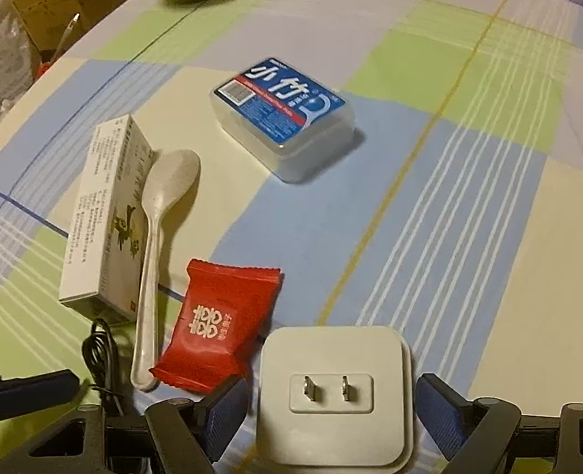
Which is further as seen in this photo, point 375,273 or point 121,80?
point 121,80

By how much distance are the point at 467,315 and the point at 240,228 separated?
126 mm

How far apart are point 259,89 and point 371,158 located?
79 millimetres

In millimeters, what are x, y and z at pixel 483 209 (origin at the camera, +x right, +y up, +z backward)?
(104, 17, -206)

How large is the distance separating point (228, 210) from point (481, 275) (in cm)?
14.1

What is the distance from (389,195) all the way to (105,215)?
0.496 ft

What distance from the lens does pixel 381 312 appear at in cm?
18.6

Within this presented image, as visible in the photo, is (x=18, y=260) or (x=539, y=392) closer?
(x=539, y=392)

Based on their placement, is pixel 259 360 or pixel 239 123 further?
pixel 239 123

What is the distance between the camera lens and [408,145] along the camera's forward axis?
23.7cm

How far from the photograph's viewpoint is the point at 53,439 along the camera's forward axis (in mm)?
68

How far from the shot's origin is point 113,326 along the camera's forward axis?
0.206 meters

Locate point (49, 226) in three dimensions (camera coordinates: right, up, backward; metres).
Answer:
(-0.173, 0.012, -0.257)

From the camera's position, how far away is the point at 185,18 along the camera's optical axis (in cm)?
37.7

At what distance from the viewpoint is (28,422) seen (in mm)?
183

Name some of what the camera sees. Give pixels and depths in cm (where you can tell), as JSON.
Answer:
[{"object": "long white carton", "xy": [108, 222], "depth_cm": 19.7}, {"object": "blue label", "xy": [284, 117], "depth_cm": 22.1}, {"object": "white plug adapter", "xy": [333, 398]}, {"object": "pale spoon", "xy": [173, 174], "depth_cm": 24.0}, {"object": "red candy packet", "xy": [218, 329], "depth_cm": 17.7}, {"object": "checked tablecloth", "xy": [465, 189], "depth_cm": 21.4}]

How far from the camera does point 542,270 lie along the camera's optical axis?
0.182 meters

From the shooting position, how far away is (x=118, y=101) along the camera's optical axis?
0.316m
